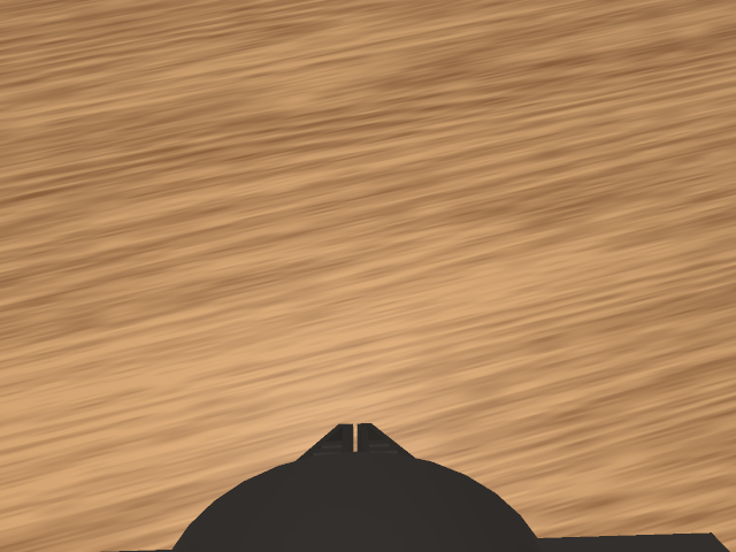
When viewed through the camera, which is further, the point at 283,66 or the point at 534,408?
the point at 283,66

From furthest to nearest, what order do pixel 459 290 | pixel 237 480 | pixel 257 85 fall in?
pixel 257 85, pixel 459 290, pixel 237 480

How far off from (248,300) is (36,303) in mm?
110

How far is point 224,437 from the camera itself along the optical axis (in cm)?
23.7

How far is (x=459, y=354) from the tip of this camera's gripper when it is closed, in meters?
0.121

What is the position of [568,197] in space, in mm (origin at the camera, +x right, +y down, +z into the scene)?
(112, -44, 272)

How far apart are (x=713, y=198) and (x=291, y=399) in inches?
10.05

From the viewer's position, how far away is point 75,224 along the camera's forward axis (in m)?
0.265

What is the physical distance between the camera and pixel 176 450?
0.771 feet

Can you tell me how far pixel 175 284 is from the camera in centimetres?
25.7

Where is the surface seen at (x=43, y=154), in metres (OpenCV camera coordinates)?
(-0.183, -0.068, 0.275)

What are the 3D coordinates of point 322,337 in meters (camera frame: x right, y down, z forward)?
(-0.023, 0.031, 0.250)

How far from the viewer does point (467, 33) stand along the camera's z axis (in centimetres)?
30.0

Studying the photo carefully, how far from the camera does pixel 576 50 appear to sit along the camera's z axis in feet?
0.976

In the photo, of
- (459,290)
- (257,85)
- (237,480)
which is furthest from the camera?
(257,85)

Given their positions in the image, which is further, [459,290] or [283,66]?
[283,66]

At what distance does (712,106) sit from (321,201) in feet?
0.778

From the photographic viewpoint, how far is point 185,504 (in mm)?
229

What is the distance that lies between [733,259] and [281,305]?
24.3 cm

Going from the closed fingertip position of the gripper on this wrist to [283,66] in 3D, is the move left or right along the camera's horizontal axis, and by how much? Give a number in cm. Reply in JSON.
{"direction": "left", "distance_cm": 4.7}

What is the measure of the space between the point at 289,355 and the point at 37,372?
4.94 inches

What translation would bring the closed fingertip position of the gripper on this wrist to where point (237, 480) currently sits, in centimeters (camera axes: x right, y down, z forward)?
(-5.8, 5.3, 9.3)

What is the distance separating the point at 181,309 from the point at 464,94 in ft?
0.659

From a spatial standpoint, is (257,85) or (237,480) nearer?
(237,480)

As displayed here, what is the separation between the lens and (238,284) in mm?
257

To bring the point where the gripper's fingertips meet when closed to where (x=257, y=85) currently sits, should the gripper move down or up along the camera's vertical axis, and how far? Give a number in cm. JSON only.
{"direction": "up", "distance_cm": 15.7}

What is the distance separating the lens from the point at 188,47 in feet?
0.968
